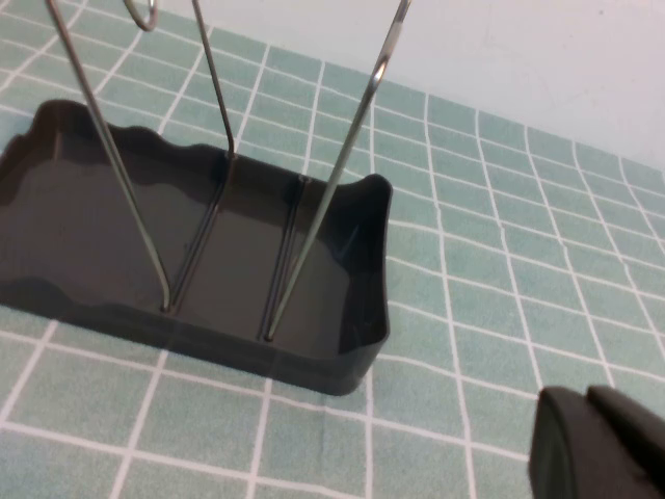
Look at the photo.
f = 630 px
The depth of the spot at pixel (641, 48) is 549mm.
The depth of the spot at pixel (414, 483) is 285mm.
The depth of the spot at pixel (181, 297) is 321mm.
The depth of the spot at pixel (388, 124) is 525mm.
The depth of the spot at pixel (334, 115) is 506mm.
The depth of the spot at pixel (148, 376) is 282mm.
